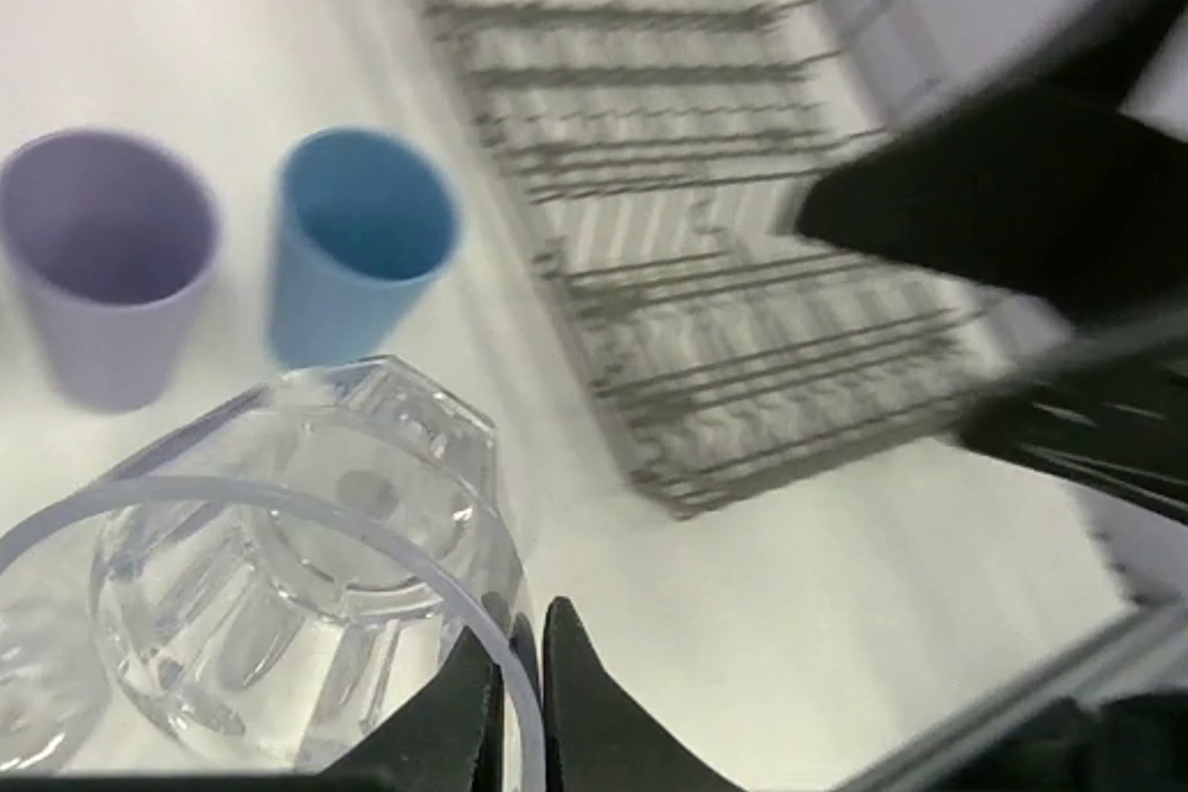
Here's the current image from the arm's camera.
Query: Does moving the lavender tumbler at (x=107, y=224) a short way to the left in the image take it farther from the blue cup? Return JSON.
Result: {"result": "yes"}
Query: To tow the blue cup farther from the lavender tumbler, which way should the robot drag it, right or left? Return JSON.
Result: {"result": "right"}
